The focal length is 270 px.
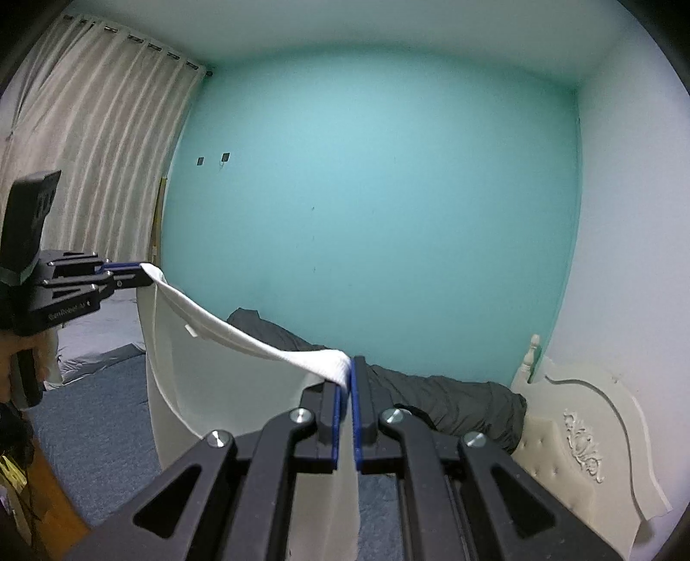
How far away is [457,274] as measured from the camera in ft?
3.98

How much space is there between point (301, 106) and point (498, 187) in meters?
1.24

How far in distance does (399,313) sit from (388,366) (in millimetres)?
296

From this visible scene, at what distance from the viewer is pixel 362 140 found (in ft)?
4.08

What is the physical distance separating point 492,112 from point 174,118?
222.6cm

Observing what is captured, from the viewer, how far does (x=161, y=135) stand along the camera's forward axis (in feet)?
4.51

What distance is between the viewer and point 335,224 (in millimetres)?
1357

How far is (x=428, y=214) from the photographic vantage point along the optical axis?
1.21m

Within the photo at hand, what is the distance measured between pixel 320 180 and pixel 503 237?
100.4 cm

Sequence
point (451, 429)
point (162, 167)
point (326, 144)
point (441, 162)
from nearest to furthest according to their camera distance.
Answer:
point (451, 429), point (441, 162), point (326, 144), point (162, 167)

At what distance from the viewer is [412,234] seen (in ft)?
4.11

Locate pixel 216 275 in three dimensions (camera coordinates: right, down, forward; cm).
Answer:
(-85.3, -14.9, 161.0)

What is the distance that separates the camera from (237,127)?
1.45 meters

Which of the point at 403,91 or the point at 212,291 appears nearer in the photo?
the point at 403,91

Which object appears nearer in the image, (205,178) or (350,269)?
(350,269)

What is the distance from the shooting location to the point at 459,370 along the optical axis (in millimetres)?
1256

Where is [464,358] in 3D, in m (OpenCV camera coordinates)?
(0.614, 0.315, 1.242)
